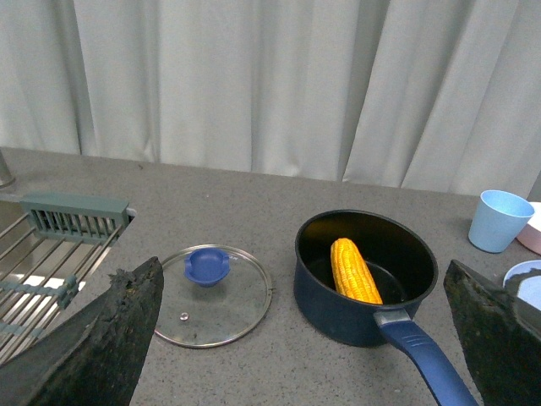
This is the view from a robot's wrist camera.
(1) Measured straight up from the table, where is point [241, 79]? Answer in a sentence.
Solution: Point [241, 79] is 20.0 cm above the table.
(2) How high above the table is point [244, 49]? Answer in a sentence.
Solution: Point [244, 49] is 25.1 cm above the table.
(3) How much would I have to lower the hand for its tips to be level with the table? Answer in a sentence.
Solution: The fingertips are 28.0 cm off the table.
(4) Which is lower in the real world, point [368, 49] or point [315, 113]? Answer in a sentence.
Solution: Of point [368, 49] and point [315, 113], point [315, 113] is lower.
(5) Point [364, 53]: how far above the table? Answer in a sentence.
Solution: Measured up from the table, point [364, 53] is at 25.8 cm.
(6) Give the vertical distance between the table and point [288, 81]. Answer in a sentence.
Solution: Point [288, 81] is 20.0 cm above the table.
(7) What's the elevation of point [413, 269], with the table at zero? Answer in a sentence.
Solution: Relative to the table, the height of point [413, 269] is 4.7 cm.
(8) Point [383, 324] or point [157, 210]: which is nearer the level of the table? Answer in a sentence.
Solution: Of point [383, 324] and point [157, 210], point [157, 210] is lower.
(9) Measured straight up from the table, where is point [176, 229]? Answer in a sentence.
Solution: Measured up from the table, point [176, 229] is at 0.0 cm.
